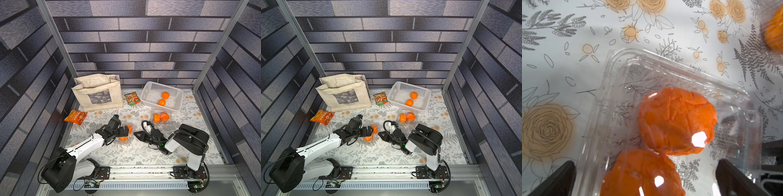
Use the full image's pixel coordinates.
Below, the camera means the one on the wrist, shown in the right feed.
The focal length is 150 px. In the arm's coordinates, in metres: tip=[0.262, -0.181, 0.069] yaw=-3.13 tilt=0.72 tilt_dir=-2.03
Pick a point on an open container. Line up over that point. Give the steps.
Open container: pixel (612, 67)
Where the gripper would land: (624, 146)
Offset right in the picture ≈ -0.014 m
Offset up in the picture ≈ 0.074 m
Picture right, in the arm's axes = (cos(yaw), sin(yaw)) = (cos(-3.13), sin(-3.13)) = (-1.000, -0.012)
Picture up, in the arm's axes = (-sin(yaw), cos(yaw)) = (0.012, -1.000)
Move = offset right * picture right + offset up * picture up = -0.014 * (-1.000, -0.012) + 0.074 * (0.012, -1.000) = (0.015, -0.074) m
Target = tip + move = (0.262, -0.181) + (0.015, -0.074) = (0.277, -0.255) m
Distance to move = sqrt(0.015^2 + (-0.074)^2) = 0.076 m
Already lined up (within 0.02 m)? 0.076 >= 0.02, so no
